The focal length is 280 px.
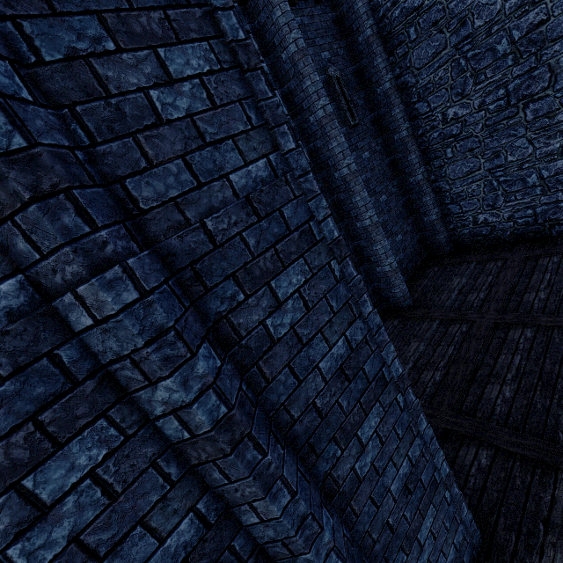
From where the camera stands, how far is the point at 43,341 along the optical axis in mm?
1229

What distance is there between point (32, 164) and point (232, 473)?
1.74 m

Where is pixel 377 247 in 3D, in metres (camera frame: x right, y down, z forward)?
(2.74, -0.96, 8.01)

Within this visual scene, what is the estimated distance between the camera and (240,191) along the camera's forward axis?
6.00 feet

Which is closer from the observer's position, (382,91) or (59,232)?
(59,232)

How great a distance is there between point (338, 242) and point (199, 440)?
1.68 m

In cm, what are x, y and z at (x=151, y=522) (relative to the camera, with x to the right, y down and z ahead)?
(-66, 123, 144)

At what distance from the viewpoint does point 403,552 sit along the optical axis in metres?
2.63

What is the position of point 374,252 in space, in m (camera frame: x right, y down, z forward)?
(2.70, -0.83, 8.19)

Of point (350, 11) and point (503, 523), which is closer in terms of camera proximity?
point (503, 523)

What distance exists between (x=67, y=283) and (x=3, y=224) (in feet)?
1.06

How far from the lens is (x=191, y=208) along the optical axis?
164cm

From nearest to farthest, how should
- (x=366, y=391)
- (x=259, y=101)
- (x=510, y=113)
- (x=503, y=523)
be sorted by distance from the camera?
(x=259, y=101) → (x=366, y=391) → (x=503, y=523) → (x=510, y=113)

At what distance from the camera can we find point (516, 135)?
753 cm

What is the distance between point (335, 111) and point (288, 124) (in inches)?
293

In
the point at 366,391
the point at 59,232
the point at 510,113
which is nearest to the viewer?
the point at 59,232

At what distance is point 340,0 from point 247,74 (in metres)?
9.52

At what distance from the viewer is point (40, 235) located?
1144 mm

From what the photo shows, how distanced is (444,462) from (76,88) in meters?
4.42

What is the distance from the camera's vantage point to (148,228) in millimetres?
1502

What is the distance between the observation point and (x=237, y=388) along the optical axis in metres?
1.65

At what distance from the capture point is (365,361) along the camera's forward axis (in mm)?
2447
